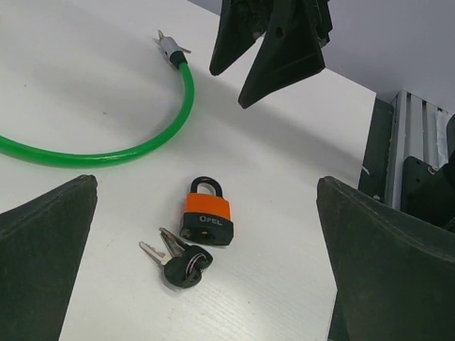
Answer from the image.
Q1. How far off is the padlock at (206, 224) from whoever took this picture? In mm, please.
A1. Approximately 310 mm

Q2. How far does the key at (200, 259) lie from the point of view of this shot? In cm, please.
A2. Approximately 29 cm

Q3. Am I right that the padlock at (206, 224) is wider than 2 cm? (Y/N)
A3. Y

